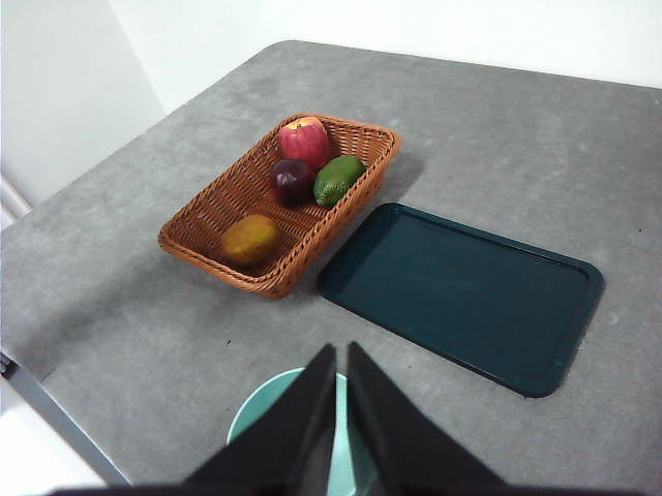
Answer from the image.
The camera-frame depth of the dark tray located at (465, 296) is 49 cm.
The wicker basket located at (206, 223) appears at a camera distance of 60 cm.
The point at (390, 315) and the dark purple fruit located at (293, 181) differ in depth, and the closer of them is the point at (390, 315).
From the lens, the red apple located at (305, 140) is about 62 cm away.
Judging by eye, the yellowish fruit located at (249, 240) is 54 cm from the camera.
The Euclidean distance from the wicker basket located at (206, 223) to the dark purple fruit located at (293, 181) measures 13 cm.
